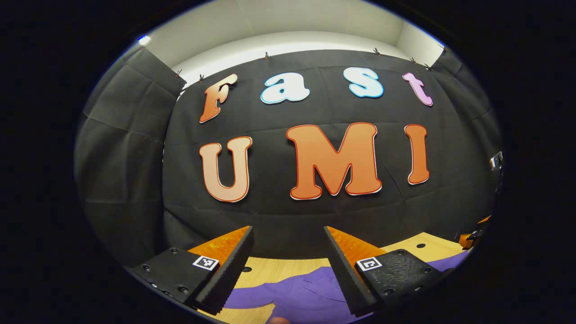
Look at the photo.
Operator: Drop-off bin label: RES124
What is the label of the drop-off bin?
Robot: The drop-off bin's label is RES124.
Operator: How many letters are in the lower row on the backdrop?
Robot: There are three letters in the lower row.
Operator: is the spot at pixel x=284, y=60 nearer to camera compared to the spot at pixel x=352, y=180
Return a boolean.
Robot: false
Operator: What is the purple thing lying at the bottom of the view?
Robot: It looks like a piece of purple cloth.
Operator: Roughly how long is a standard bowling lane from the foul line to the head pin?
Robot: About 18 metres (60 feet)
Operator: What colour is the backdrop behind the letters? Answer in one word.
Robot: Black
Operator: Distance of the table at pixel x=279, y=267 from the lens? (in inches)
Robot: 21.1
